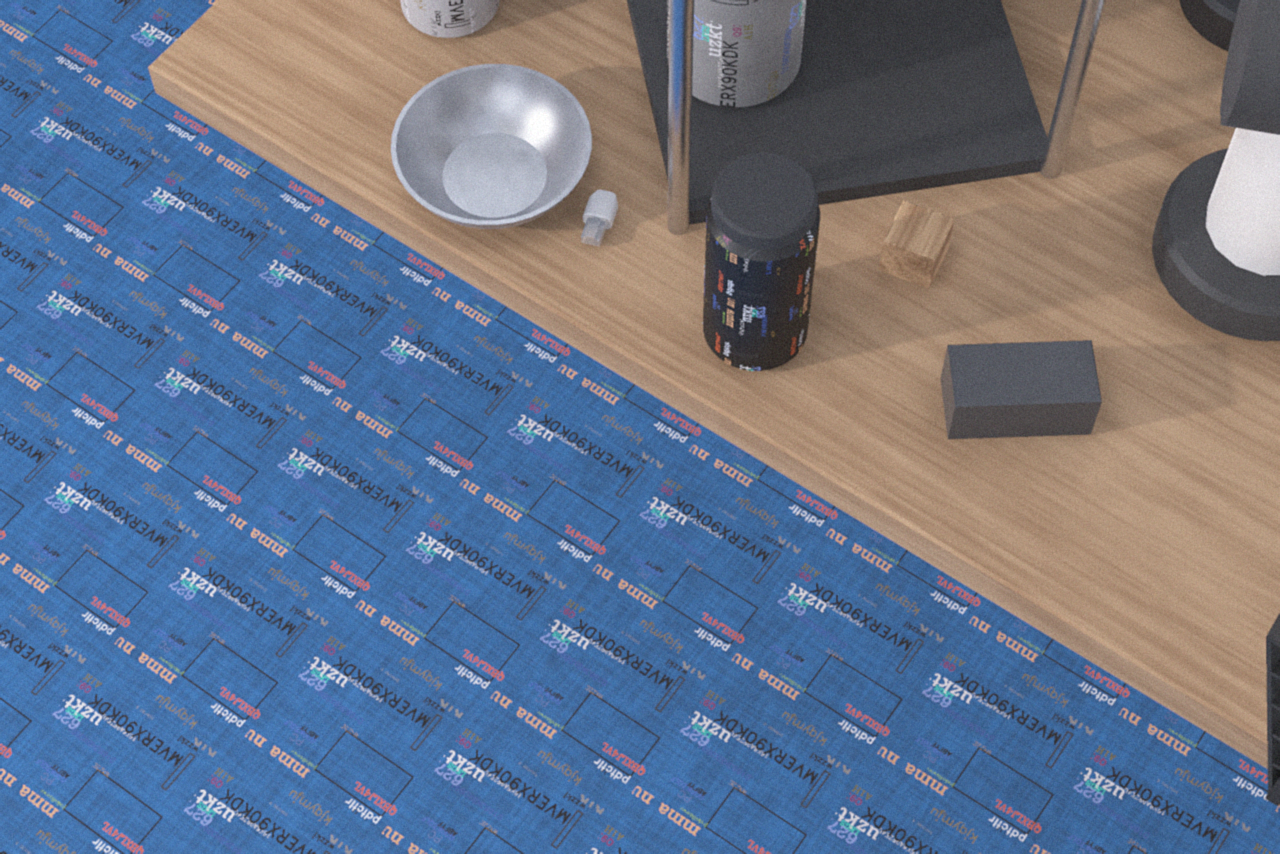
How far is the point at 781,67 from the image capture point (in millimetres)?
1370

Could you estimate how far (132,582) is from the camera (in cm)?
218.5

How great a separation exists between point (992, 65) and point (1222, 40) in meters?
0.150

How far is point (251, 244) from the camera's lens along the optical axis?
238.4 centimetres

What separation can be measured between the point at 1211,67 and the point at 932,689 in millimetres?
850

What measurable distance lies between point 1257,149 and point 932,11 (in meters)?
0.279

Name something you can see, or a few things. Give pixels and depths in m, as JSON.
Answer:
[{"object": "bowl", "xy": [491, 145], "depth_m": 1.394}, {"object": "jar", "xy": [760, 260], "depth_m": 1.209}]

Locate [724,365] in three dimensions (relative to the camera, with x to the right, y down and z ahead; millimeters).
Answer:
(50, -36, 1317)

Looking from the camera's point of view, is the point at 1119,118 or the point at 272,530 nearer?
the point at 1119,118

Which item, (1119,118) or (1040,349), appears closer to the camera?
(1040,349)

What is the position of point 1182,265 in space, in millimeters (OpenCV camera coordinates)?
(318, -95, 1311)

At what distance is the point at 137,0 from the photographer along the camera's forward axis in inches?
100.55

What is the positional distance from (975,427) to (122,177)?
1402 mm

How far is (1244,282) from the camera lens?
1.303 meters

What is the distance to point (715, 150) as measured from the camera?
137.9 centimetres

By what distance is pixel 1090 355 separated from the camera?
127.3 centimetres

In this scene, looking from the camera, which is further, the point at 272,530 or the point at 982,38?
the point at 272,530

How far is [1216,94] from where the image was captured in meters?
1.416
